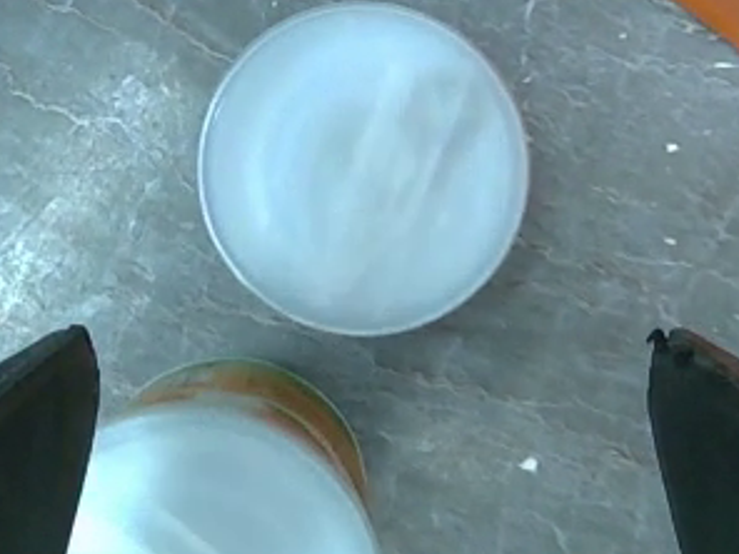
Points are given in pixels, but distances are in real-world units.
pixel (415, 437)–pixel (430, 385) distance: 0.6 in
measured depth of pixel (513, 295): 10.6 in
pixel (365, 48) camera depth: 7.7 in
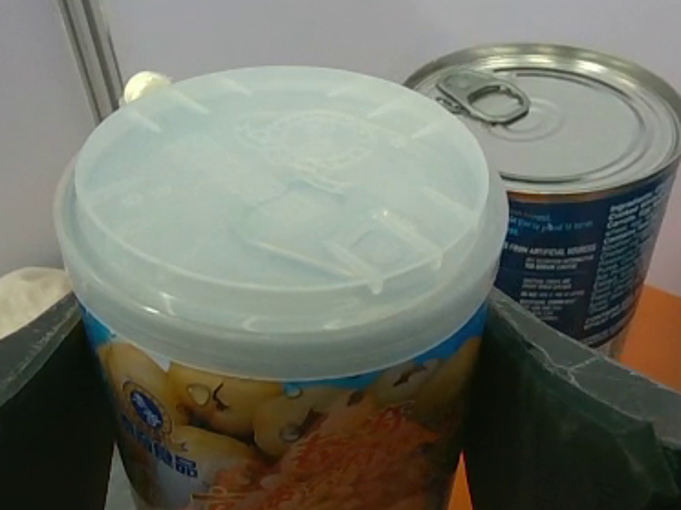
pixel (129, 222)–pixel (180, 35) distance: 23.5 in
measured depth of pixel (110, 8): 27.3 in
pixel (129, 222) camera depth: 3.6 in
